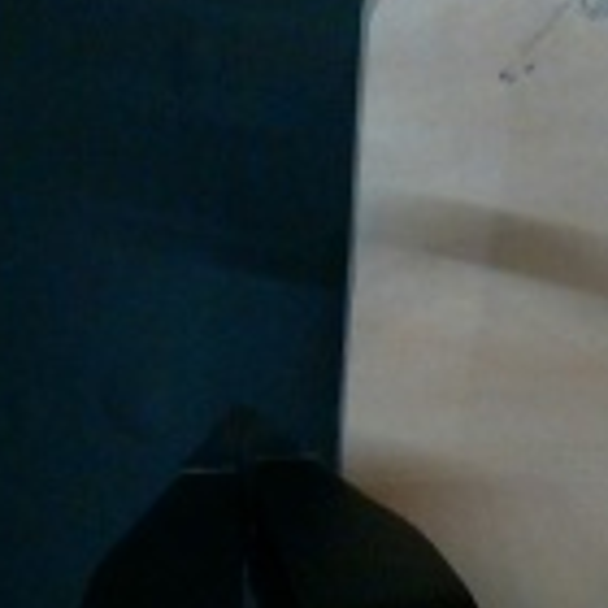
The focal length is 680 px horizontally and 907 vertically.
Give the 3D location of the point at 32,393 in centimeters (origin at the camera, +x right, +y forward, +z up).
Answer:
(-11.3, 27.0, -2.8)

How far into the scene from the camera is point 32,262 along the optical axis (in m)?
0.263

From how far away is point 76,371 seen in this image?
267 millimetres

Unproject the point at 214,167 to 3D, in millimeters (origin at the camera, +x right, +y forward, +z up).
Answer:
(-34, 254, 38)

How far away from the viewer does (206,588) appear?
0.267ft

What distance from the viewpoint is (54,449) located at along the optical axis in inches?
10.72

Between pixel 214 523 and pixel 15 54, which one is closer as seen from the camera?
pixel 214 523

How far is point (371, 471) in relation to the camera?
0.388ft

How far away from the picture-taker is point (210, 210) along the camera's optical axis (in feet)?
0.841

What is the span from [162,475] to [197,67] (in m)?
0.122

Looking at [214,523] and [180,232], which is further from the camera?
[180,232]

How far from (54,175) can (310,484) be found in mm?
191

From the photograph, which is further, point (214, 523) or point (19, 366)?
point (19, 366)

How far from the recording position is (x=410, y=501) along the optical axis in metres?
0.119

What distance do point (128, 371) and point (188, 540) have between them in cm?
18.3

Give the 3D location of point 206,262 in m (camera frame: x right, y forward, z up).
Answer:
(-0.038, 0.259, 0.012)

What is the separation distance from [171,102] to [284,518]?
0.590 feet

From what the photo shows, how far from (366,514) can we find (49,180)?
20.5cm

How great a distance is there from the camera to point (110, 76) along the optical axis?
0.830ft

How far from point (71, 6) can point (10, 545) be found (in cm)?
17.1

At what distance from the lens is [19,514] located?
0.277 m
